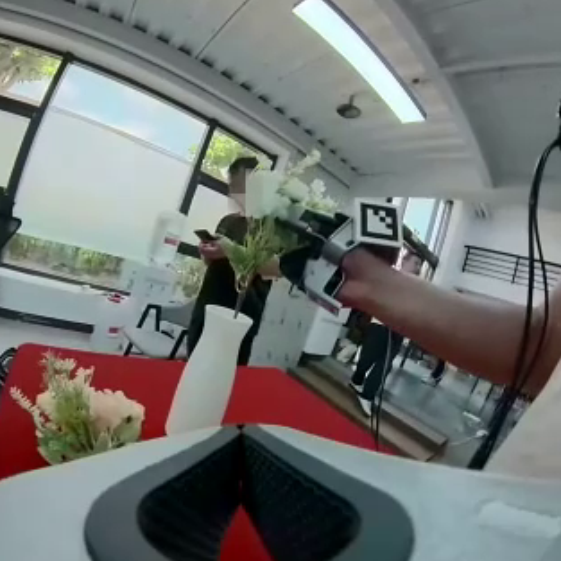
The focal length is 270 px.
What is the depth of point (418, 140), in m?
2.31
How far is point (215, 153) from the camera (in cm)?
299.3
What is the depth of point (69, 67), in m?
1.94
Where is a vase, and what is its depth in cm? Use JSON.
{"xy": [208, 368], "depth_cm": 42.0}
